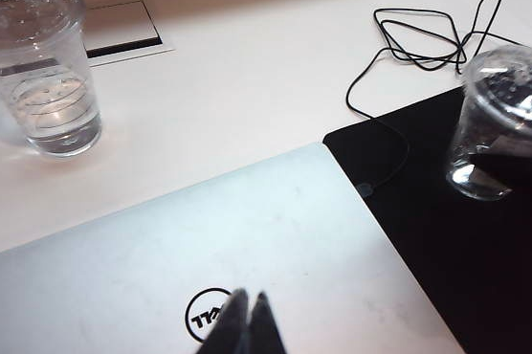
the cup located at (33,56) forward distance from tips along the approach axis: 24.3 centimeters
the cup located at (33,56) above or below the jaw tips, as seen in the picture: Above
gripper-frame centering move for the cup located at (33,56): 18.5 centimeters to the left / 2.7 centimeters down
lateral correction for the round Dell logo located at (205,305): Left
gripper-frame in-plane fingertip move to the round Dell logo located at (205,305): 6.0 centimeters to the left / 19.8 centimeters down
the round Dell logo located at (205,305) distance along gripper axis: 16.4 centimeters
